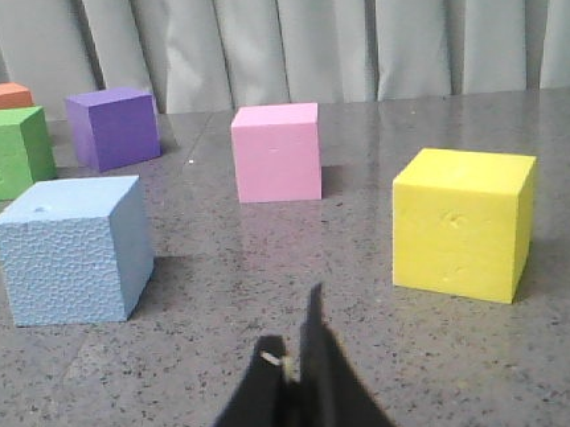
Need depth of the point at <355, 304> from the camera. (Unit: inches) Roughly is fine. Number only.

13

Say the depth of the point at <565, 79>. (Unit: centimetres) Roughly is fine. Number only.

75

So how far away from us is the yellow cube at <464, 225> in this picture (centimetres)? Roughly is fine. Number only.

32

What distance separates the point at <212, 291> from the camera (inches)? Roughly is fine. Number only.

14

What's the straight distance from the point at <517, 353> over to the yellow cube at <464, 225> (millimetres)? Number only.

66

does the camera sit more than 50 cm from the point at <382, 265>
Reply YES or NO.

NO

